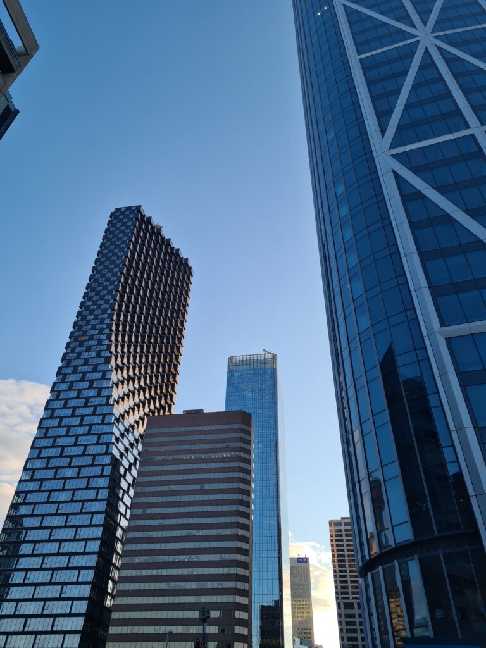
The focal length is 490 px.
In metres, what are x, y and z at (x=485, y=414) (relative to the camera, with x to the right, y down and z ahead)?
(17.89, 6.69, 36.06)

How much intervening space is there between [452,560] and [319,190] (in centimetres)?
5149

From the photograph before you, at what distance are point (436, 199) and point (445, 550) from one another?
107ft

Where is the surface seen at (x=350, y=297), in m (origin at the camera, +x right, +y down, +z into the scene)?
(11.44, -2.85, 51.88)

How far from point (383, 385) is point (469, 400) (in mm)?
7793

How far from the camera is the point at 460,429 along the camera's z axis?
36156 mm

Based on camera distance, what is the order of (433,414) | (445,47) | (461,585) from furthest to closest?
1. (445,47)
2. (433,414)
3. (461,585)

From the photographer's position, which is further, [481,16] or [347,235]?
[481,16]

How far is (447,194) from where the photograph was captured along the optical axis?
49.3 meters

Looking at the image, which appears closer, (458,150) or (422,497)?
(422,497)

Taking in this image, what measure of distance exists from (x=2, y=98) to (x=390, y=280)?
35510 millimetres

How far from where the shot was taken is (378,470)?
40375mm

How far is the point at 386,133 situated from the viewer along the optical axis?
2251 inches

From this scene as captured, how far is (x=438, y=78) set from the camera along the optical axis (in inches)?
2345

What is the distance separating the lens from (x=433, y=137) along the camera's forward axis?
5466cm

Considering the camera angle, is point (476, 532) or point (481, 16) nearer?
point (476, 532)

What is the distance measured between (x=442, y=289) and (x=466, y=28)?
144 ft

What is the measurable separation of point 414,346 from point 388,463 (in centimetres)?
1023

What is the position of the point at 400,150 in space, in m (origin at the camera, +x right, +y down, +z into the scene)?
(17.69, -19.47, 55.03)

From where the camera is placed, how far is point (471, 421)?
36.1 metres

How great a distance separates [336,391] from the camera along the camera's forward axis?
219 feet

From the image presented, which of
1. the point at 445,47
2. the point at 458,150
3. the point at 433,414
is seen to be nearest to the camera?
the point at 433,414

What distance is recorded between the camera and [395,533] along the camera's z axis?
36.7m
